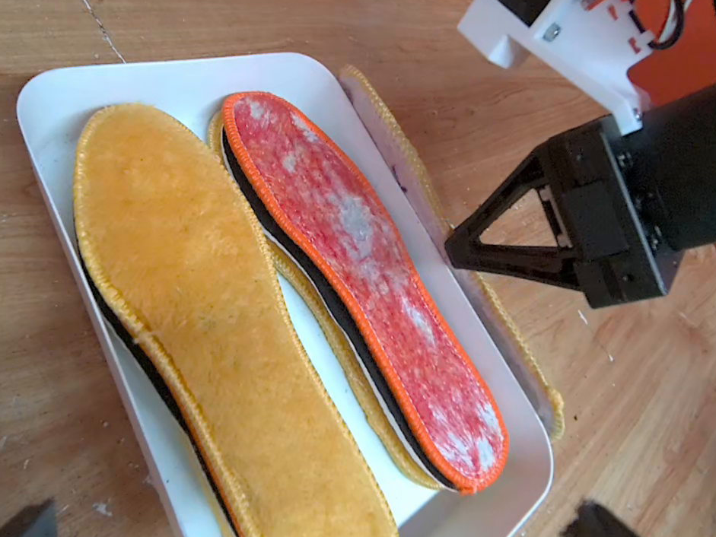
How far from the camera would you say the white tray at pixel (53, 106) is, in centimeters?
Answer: The white tray at pixel (53, 106) sits about 22.2 cm away.
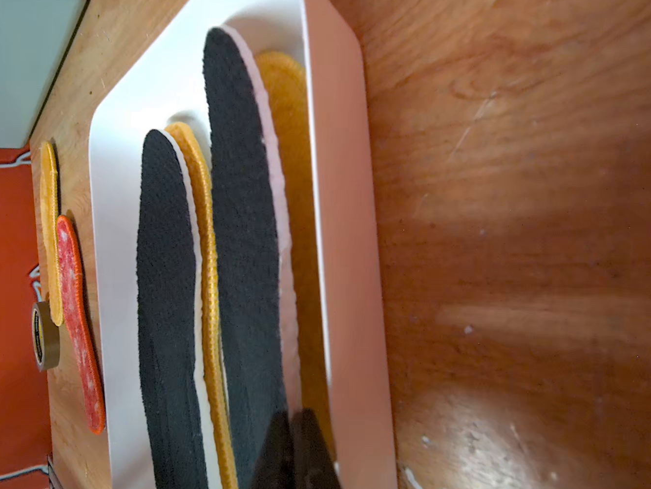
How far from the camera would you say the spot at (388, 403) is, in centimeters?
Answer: The spot at (388, 403) sits about 11.8 cm away.
